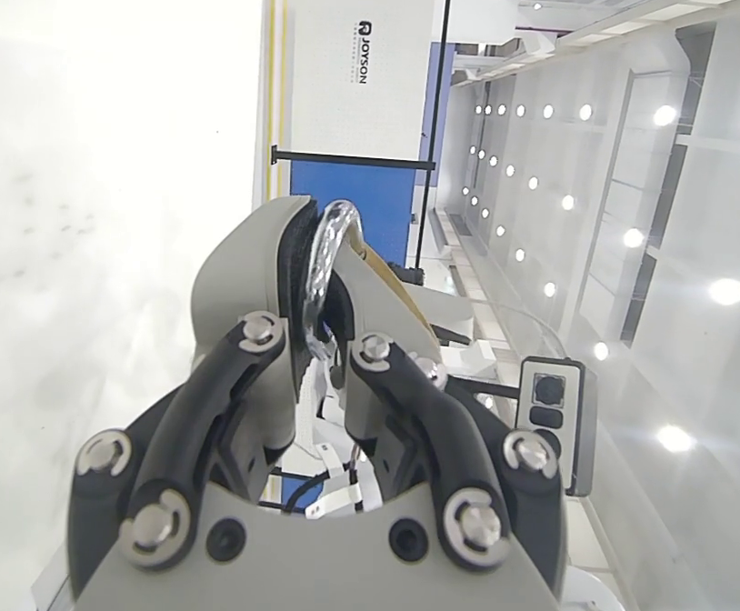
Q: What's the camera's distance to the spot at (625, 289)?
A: 325.5in
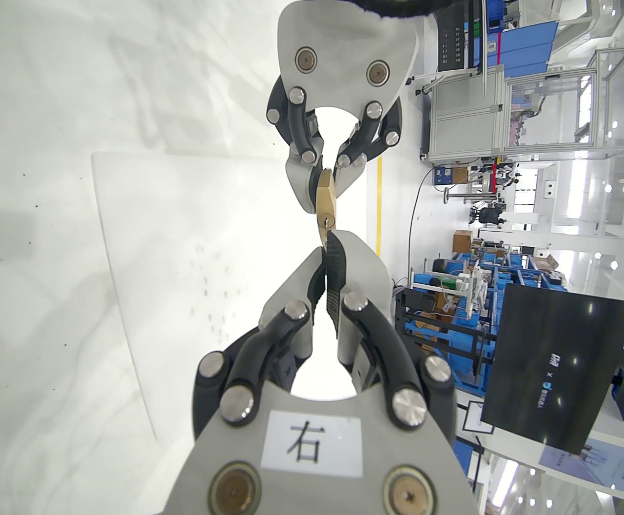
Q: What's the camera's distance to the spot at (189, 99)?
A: 8.8in
